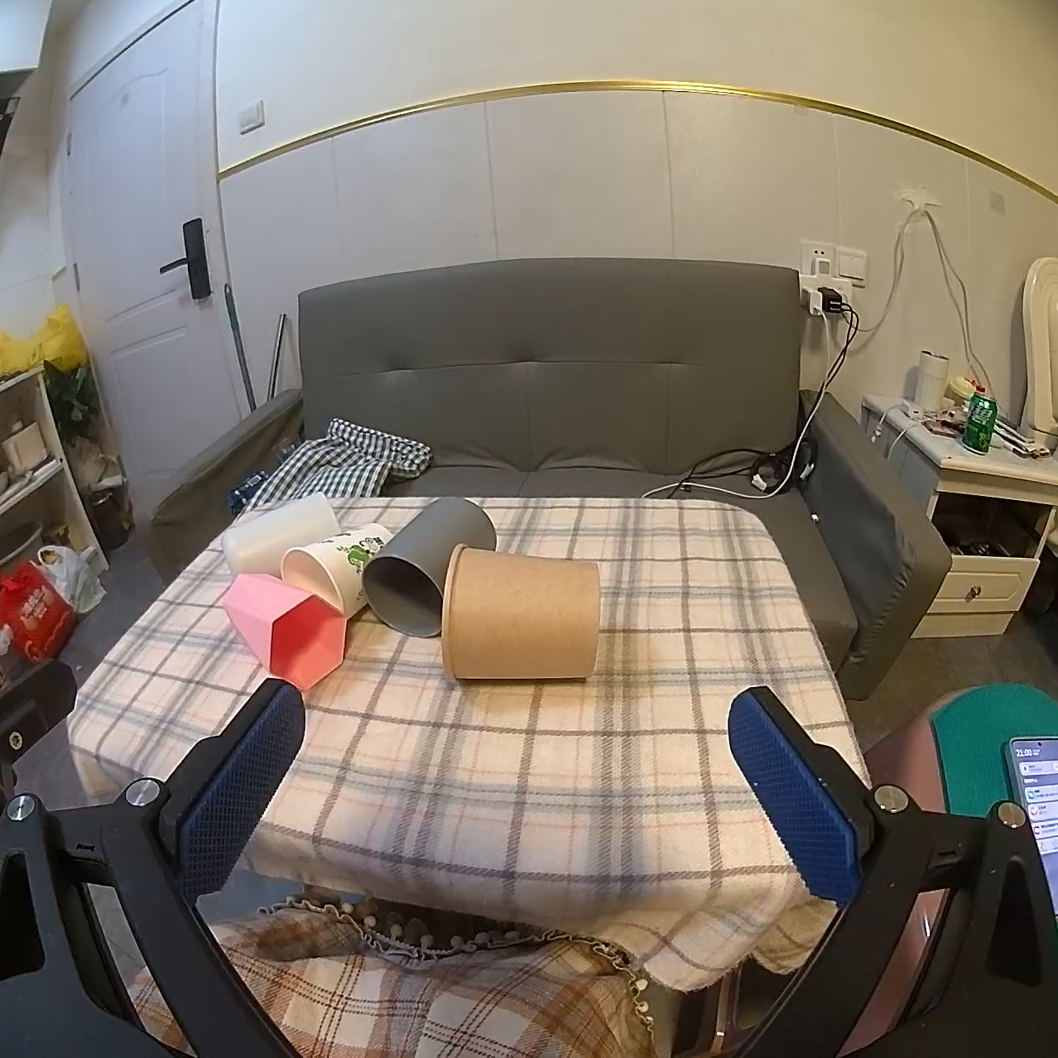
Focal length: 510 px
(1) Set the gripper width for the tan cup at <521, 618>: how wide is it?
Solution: 86 mm
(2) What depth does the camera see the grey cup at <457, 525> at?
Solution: 378 mm
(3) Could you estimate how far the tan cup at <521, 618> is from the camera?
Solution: 280 mm
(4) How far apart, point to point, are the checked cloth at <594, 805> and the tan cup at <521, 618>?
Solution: 111 mm
